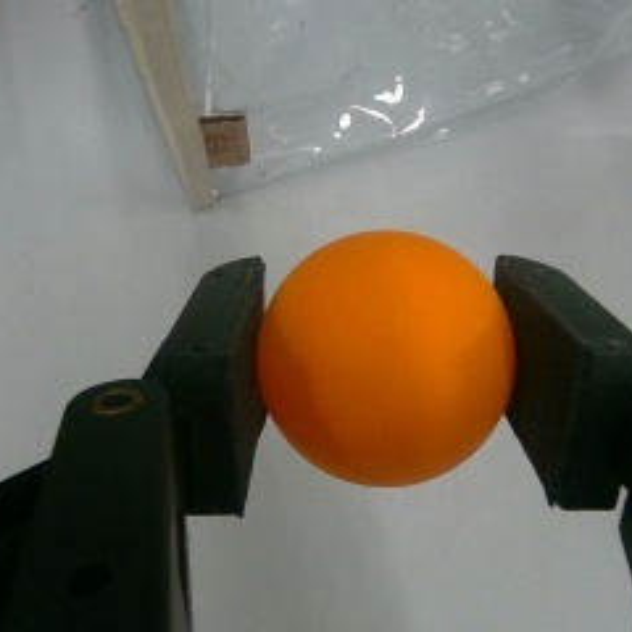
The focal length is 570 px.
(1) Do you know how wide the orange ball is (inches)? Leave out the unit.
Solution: 1.6
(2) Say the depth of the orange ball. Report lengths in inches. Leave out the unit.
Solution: 3.3
